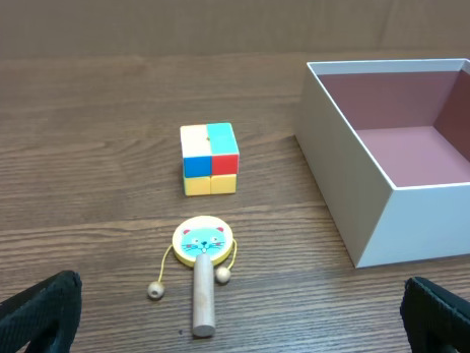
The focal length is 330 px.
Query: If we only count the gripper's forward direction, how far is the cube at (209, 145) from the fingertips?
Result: The fingertips would draw level with the cube at (209, 145) after a forward move of 0.207 m.
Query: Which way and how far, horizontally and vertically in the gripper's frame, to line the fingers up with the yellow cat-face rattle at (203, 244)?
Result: To center the yellow cat-face rattle at (203, 244) on the tool axis, the gripper moves 0.031 m left and 0.098 m down.
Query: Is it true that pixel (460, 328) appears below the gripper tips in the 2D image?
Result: Yes.
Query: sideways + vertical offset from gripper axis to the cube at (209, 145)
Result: Aligning the claw with the cube at (209, 145) in gripper coordinates takes 0.030 m left and 0.039 m down.
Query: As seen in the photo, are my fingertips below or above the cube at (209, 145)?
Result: The fingertips appear below the cube at (209, 145) in the photo.
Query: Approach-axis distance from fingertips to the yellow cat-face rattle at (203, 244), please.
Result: The yellow cat-face rattle at (203, 244) lies ahead of the gripper tips, along the gripper axis, by 0.142 m.
